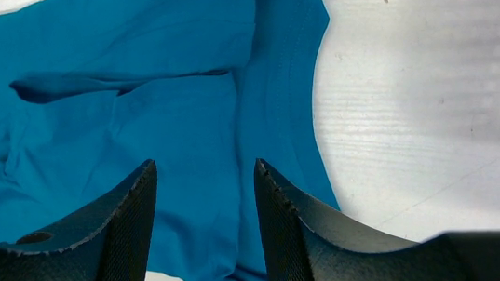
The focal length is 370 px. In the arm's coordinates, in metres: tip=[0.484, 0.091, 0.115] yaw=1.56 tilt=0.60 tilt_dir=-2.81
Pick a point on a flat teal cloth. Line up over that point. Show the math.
Flat teal cloth: pixel (137, 51)
Going straight down, the gripper lands at: (239, 96)
Error right in the picture ≈ -0.067 m
Error up in the picture ≈ 0.027 m
Picture right, in the arm's axes = (cos(yaw), sin(yaw)) = (cos(1.56), sin(1.56)) = (0.011, 1.000)
Picture up, in the arm's axes = (-sin(yaw), cos(yaw)) = (-1.000, 0.011)
Move = error right * picture right + error up * picture up = -0.067 * (0.011, 1.000) + 0.027 * (-1.000, 0.011) = (-0.028, -0.067) m
New position = tip + move = (0.484, 0.091) + (-0.028, -0.067) = (0.456, 0.024) m
Length of the move = sqrt((-0.028)^2 + (-0.067)^2) = 0.073 m
Lined up already (within 0.02 m)? 0.073 >= 0.02, so no
